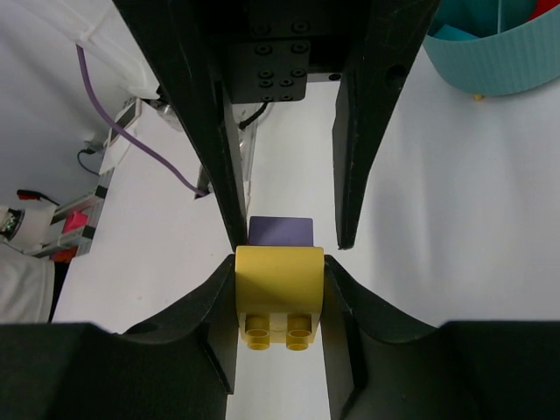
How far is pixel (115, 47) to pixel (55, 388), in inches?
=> Approximately 17.7 in.
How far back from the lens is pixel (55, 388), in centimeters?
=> The camera is 3.2 cm from pixel (55, 388).
